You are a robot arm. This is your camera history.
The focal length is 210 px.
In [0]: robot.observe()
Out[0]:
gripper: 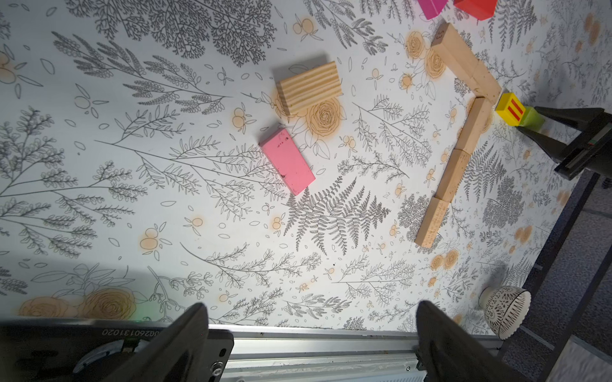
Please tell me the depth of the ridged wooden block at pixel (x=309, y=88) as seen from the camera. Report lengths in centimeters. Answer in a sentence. It's roughly 20.3 centimetres from the lens.
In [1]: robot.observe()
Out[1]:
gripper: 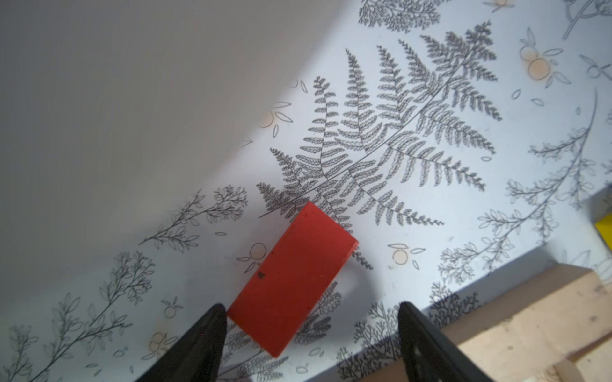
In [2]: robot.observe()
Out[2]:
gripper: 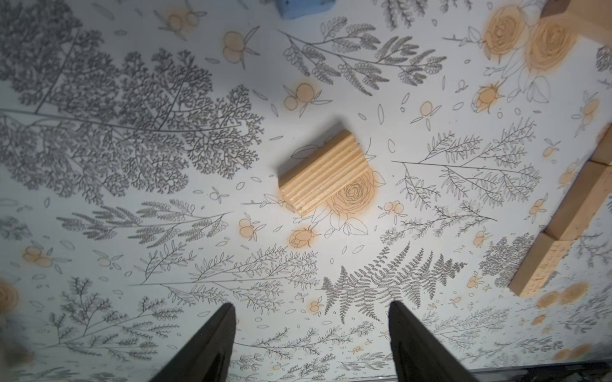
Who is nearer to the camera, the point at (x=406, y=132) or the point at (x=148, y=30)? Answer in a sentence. The closer one is the point at (x=148, y=30).
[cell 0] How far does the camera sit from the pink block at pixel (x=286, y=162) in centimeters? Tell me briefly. 21.1 centimetres or so.
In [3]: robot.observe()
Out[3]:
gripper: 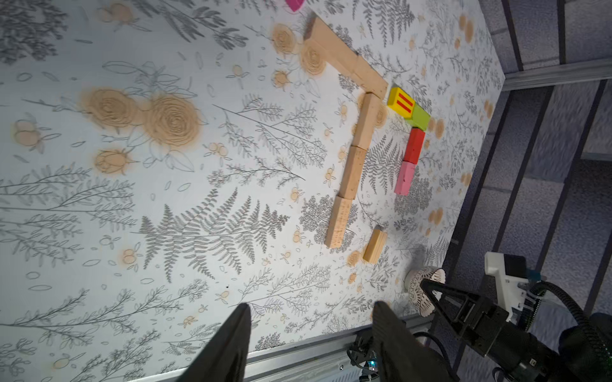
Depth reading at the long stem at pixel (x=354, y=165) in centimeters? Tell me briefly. 32.2 centimetres, roughly.
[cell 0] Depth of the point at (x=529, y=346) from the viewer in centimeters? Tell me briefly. Somewhere near 59.8 centimetres.
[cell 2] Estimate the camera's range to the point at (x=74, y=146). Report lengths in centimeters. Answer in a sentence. I'd estimate 13.0 centimetres.
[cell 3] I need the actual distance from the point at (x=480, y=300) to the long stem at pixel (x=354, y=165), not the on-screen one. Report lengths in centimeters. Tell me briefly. Around 24.5 centimetres, point to point.
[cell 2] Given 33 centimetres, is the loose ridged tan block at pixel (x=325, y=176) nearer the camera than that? Yep.
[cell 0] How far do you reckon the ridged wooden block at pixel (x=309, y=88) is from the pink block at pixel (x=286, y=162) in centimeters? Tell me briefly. Looks like 6.9 centimetres.
